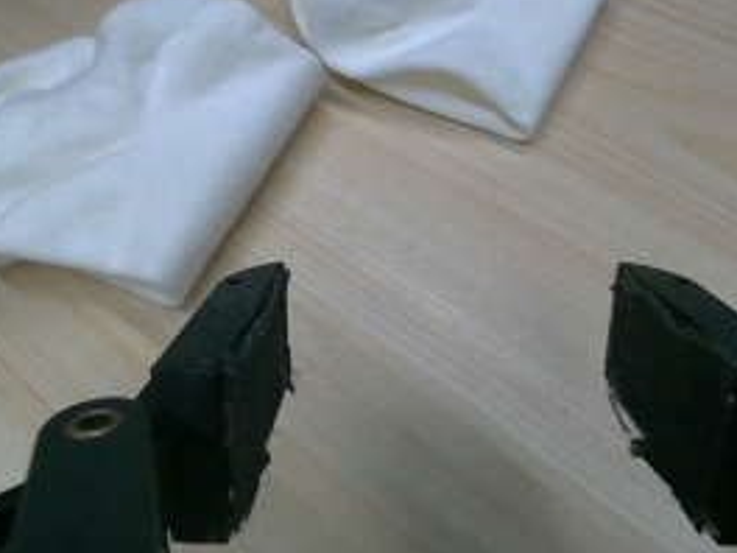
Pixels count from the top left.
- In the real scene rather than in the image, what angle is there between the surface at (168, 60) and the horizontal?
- ~23°.
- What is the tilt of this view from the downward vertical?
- ~31°.
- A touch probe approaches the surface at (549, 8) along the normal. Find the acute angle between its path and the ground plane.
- ~83°.
